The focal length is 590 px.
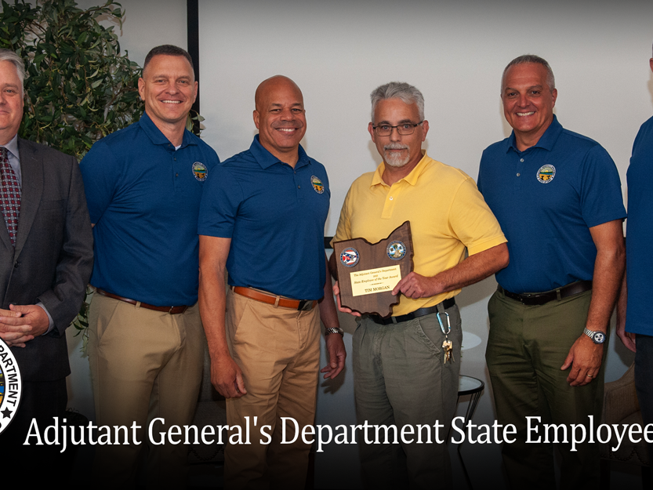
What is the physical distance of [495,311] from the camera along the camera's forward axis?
8.57 ft

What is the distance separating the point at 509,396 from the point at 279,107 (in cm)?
160

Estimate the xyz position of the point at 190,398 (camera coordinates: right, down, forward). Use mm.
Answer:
(-601, 678, 2626)

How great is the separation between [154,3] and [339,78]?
1.25 metres

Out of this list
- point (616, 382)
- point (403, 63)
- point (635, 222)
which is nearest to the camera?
point (635, 222)

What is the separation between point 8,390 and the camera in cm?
214

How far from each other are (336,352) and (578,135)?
144 centimetres

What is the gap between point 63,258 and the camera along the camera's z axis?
7.61 ft

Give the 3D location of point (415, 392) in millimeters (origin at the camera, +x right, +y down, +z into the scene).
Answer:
(347, 576, 2309)

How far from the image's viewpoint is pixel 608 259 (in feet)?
7.58

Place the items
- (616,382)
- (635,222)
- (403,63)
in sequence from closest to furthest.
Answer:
(635,222) < (616,382) < (403,63)

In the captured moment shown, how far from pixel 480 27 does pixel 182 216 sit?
2.20 meters

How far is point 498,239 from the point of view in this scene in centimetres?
233

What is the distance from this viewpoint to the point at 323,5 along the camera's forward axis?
3.60 metres

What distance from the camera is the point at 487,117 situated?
358 centimetres

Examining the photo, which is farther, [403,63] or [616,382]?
[403,63]

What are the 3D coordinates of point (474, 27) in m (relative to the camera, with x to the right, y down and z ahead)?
(0.89, -1.31, 3.55)

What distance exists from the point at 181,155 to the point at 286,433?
130 centimetres

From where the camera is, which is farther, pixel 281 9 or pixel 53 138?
pixel 281 9

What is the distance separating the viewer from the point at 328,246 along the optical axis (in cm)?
363

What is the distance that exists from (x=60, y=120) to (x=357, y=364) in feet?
6.51

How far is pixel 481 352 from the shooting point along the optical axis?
3697 millimetres
